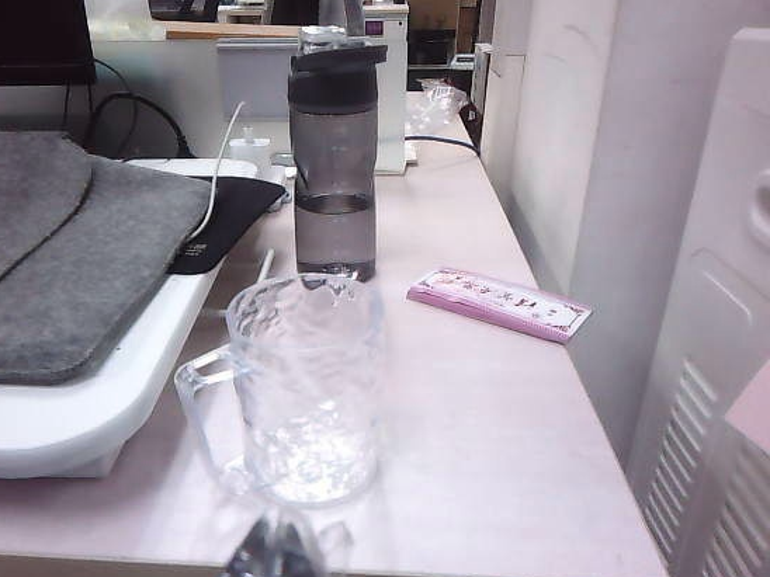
Comparing the mug @ column 298, row 390 with the grey bottle @ column 336, row 155, which one lies closer to the fingertips of the gripper? Return JSON. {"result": "mug"}
State whether the gripper appears to the left or right of the grey felt sleeve @ column 10, row 253 in the photo. Return JSON. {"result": "right"}
Getting the mug @ column 298, row 390 to the white tray @ column 40, row 428 means moving it which way on screen, right or left? Return JSON. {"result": "left"}
Relative to the gripper, is the pink packet @ column 500, row 305 on the right or the left in this photo? Return JSON. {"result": "right"}
The mug @ column 298, row 390 is where the grey felt sleeve @ column 10, row 253 needs to go. Does it have to move closer to the camera or farther from the camera? Return JSON. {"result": "closer"}
To drag the pink packet @ column 500, row 305 across to the white tray @ column 40, row 428, does it go up or down in the image? Return JSON. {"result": "down"}
